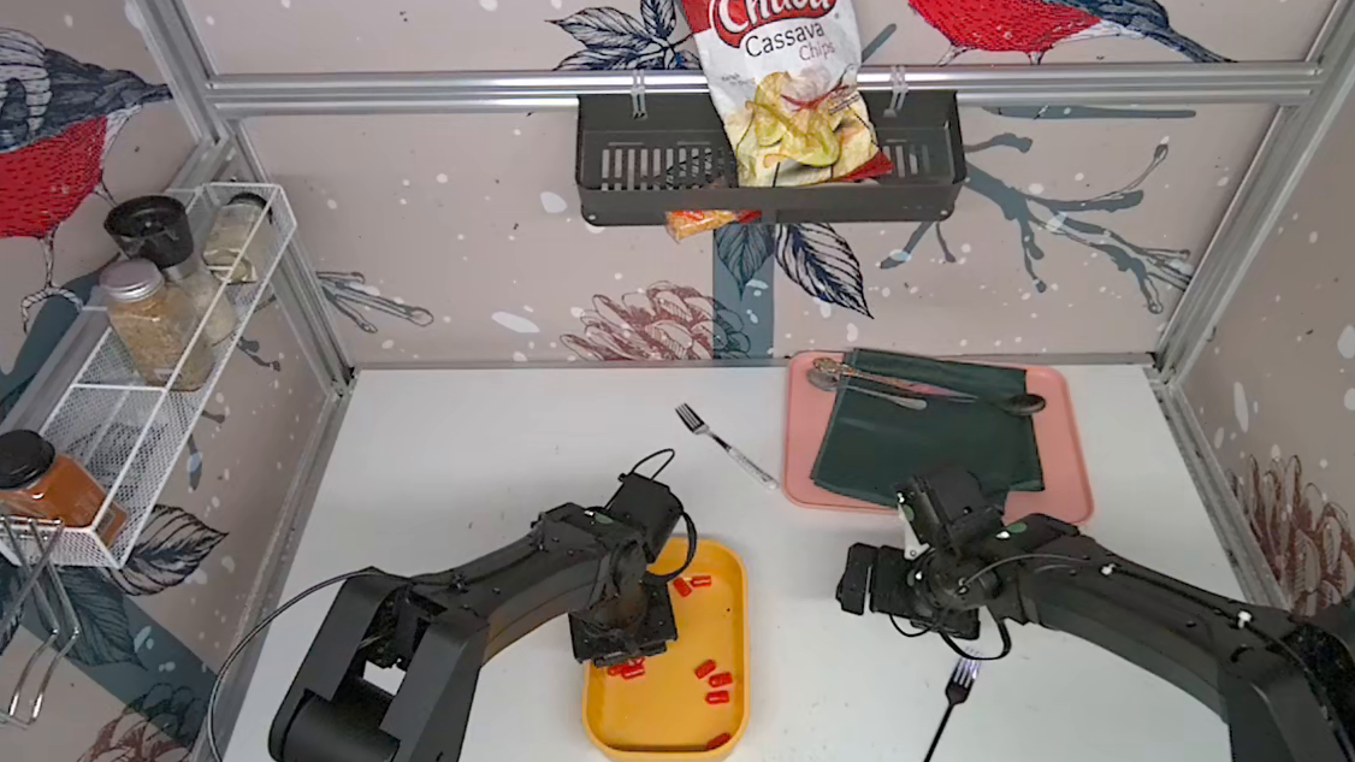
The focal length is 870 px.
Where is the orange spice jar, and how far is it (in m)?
(21, 468), 0.595 m
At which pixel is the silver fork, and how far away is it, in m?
(767, 478), 1.101 m
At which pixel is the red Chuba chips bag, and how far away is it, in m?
(774, 9), 0.830 m
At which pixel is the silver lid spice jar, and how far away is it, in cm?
(149, 314), 72.2 cm
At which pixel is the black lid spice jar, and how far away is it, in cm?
(155, 226), 74.8 cm
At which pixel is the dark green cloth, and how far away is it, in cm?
(873, 444), 114.9 cm
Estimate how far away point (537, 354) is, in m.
1.267
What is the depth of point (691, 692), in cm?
92.3
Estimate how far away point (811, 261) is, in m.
1.178
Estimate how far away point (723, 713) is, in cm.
90.9
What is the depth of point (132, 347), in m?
0.739
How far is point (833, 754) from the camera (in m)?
0.882
